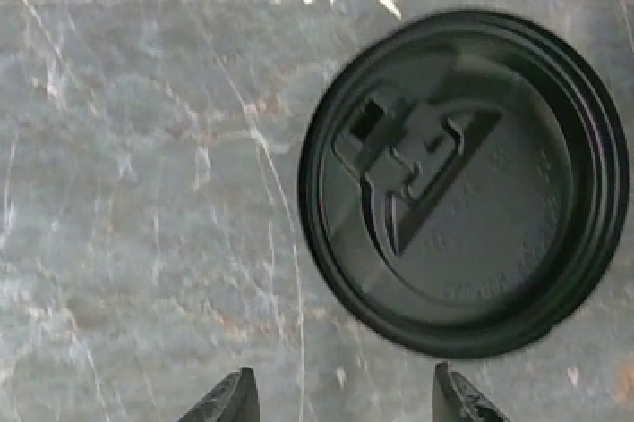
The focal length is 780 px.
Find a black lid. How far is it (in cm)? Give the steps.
Position in the image: (464, 168)
Endpoints: (463, 11), (463, 356)
Size in pixels = 356 - 11 = 345 px
Actual size ≈ 9.1 cm
Depth = focal length * actual size / size in pixels = 780 * 9.1 / 345 = 20.6 cm
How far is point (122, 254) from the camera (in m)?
0.22
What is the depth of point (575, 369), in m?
0.24
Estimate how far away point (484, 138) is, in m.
0.22
